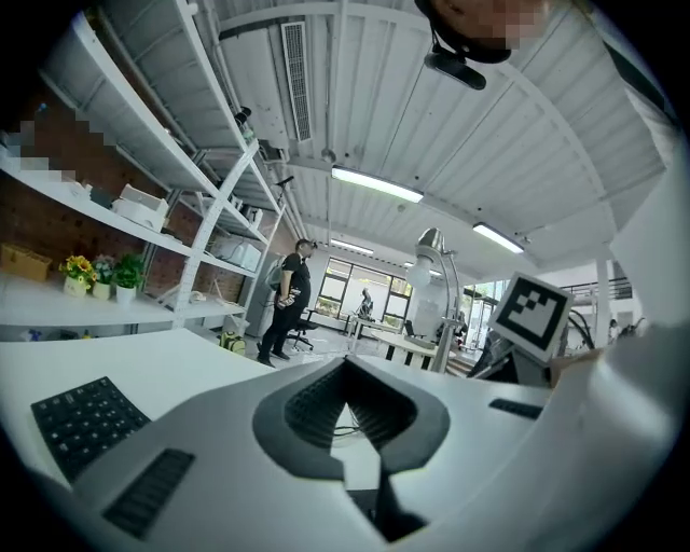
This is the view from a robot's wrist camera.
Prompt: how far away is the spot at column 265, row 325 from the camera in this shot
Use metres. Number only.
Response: 2.87

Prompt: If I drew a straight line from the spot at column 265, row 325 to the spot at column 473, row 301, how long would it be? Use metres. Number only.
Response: 6.27

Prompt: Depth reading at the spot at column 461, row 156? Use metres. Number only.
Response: 1.48

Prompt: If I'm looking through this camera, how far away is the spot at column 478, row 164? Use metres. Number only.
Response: 1.47

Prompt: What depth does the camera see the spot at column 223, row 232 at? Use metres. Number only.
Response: 1.79

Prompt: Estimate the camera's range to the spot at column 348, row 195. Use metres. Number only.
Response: 3.02

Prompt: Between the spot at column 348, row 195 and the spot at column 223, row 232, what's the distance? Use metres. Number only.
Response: 2.30

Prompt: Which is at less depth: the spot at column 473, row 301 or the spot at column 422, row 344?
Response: spot at column 422, row 344

